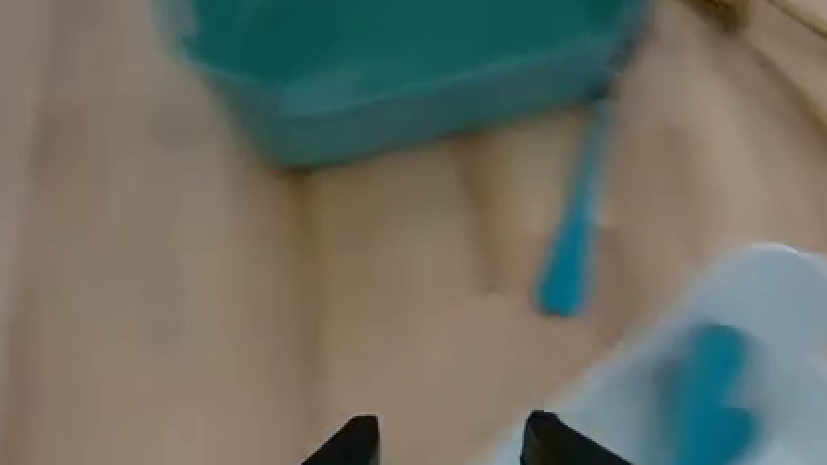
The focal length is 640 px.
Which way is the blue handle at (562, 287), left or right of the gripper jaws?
right
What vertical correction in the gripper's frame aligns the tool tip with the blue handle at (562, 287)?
0.9 in down
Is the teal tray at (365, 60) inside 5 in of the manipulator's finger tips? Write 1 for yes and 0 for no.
0
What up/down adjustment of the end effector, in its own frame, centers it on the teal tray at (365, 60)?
2.7 in up
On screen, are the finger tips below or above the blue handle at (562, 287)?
below
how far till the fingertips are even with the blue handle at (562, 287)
roughly 6.5 in
